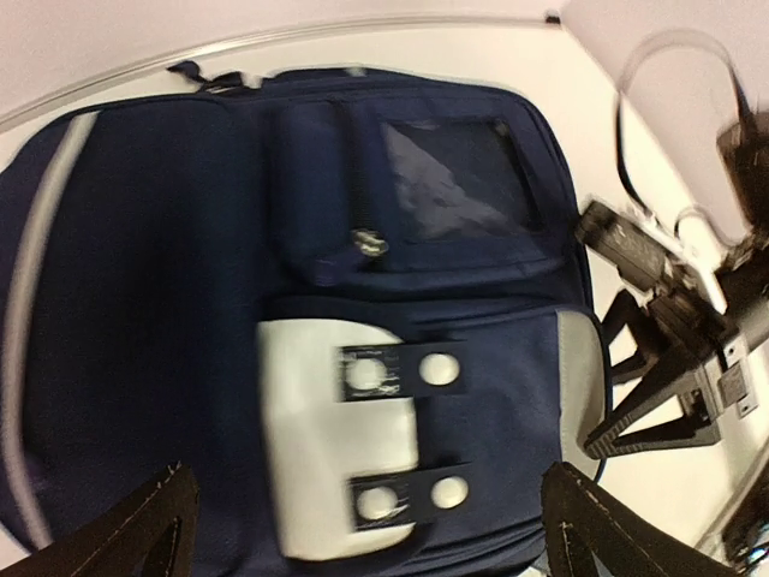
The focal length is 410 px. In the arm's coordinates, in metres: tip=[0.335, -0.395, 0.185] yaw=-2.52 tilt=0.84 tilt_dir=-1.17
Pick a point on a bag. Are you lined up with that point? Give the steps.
Bag: at (305, 287)
Where the gripper would land if lowered vertically: (338, 466)
Error right in the image ≈ -0.016 m
Error up in the image ≈ 0.075 m
Image right, in the arm's axes = (cos(yaw), sin(yaw)) = (cos(-2.52), sin(-2.52)) = (-0.813, -0.582)
Image up, in the arm's axes = (-sin(yaw), cos(yaw)) = (0.582, -0.813)
Move = error right × image right + error up × image up = -0.016 × (-0.813, -0.582) + 0.075 × (0.582, -0.813) = (0.057, -0.052) m
Target = tip + move = (0.335, -0.395) + (0.057, -0.052) = (0.392, -0.447) m
Distance to move = √(0.057² + (-0.052)²) = 0.077 m
Lined up (within 0.02 m)? 0.077 ≥ 0.02, so no
